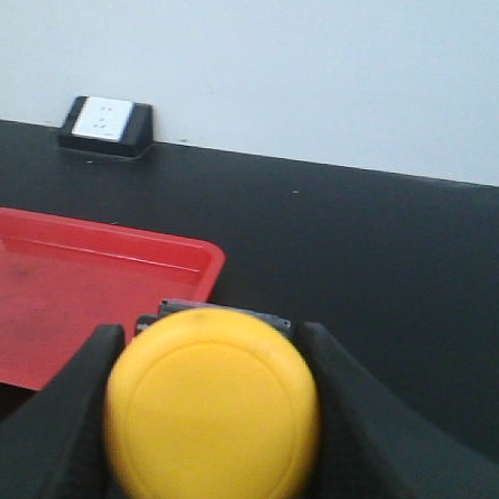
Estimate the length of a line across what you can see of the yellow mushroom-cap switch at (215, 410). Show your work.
Physical size ≈ 3.8 cm
Endpoints: (105, 410), (317, 410)
Size in the image = 317 − 105 = 212 px
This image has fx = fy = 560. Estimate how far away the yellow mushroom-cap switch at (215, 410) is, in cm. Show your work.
Distance = focal length × physical size ÷ size in the image = 560 × 3.8 ÷ 212 = 10.0 cm
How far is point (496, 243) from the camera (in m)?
0.749
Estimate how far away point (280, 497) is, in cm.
9.4
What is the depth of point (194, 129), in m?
1.004
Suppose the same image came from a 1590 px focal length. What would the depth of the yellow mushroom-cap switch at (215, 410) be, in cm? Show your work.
Distance = focal length × physical size ÷ size in the image = 1590 × 3.8 ÷ 212 = 28.5 cm
